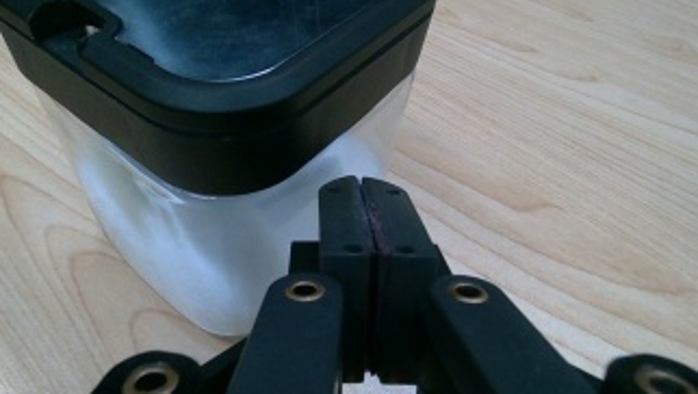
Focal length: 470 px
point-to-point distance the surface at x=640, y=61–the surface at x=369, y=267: 24.5 centimeters.
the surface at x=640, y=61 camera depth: 25.5 centimeters.
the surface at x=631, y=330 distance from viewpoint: 15.0 centimeters.
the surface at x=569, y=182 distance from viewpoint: 18.9 centimeters.
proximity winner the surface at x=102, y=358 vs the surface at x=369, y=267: The surface at x=369, y=267.
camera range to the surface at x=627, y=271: 16.5 centimeters.
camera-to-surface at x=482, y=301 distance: 7.0 centimeters.
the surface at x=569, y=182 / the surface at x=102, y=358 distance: 17.3 centimeters.
